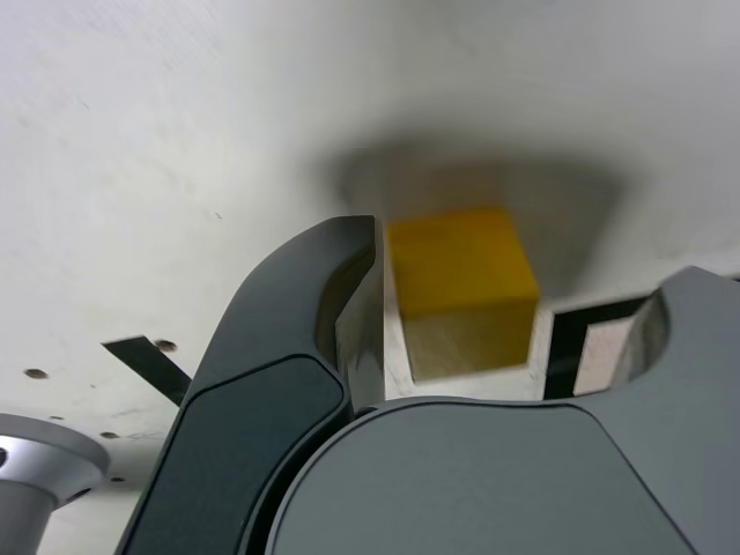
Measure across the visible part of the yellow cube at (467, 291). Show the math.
Real span ≈ 3.6 cm
Edge pixels: (399, 303), (534, 280)
Span in the image = √((534 − 399)² + (303 − 280)²) = 137 px
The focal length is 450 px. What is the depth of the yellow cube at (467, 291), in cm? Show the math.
Distance from the camera = focal length × real span ÷ span in the image = 450 × 3.6 ÷ 137 = 11.8 cm
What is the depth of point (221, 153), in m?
0.126
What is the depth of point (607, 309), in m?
0.195
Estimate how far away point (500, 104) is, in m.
0.121
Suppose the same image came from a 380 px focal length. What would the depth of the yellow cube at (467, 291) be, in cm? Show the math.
Distance from the camera = focal length × real span ÷ span in the image = 380 × 3.6 ÷ 137 = 10.0 cm
